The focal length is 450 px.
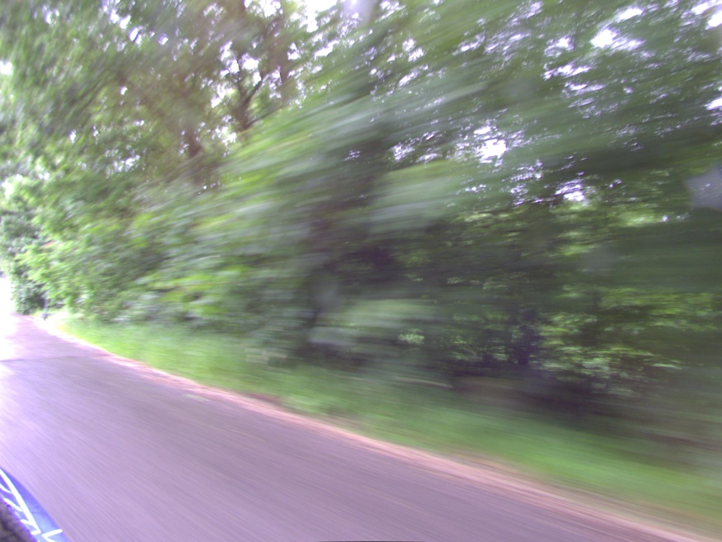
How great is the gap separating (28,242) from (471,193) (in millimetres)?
22483

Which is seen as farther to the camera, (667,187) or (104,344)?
(104,344)

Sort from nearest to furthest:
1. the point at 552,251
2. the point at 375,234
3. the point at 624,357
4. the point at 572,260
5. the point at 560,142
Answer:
the point at 560,142 < the point at 375,234 < the point at 572,260 < the point at 624,357 < the point at 552,251

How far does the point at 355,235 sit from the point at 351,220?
16cm

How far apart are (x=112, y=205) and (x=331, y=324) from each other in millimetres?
10437

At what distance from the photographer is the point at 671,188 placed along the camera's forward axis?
4.10 metres

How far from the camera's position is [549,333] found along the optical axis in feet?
14.8

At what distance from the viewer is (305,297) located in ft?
16.7

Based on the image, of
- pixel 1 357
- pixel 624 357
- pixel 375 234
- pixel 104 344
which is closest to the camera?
pixel 375 234

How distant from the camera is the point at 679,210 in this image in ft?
12.9

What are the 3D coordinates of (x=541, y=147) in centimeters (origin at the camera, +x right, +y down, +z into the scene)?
(124, -83, 304)

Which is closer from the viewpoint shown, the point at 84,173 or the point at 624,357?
the point at 624,357

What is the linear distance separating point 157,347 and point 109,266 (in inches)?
139

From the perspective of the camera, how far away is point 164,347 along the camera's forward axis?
356 inches

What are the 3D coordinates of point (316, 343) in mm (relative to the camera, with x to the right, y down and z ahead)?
(-898, 1434, 9184)

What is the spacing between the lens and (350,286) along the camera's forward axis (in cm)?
598

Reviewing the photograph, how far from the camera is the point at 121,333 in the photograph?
37.8 feet

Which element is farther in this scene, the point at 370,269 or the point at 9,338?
the point at 9,338

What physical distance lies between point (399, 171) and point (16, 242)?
2355cm

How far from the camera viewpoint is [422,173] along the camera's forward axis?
13.3ft

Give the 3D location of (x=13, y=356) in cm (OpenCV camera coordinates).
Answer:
(-749, 180, 993)

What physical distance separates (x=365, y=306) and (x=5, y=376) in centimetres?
677

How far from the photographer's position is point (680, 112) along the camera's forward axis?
2.52 metres
